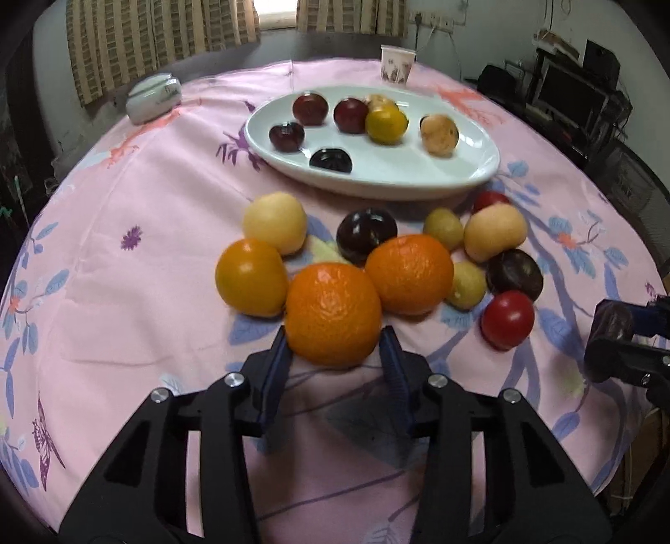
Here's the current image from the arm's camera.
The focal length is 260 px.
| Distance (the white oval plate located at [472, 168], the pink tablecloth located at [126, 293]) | 31 centimeters. |
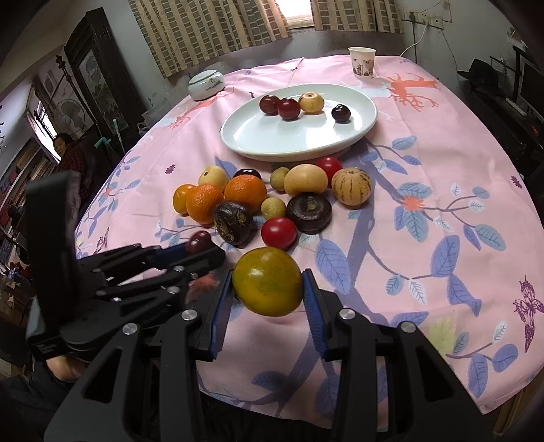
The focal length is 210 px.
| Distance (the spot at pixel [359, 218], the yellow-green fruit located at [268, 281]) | 13 centimeters. |
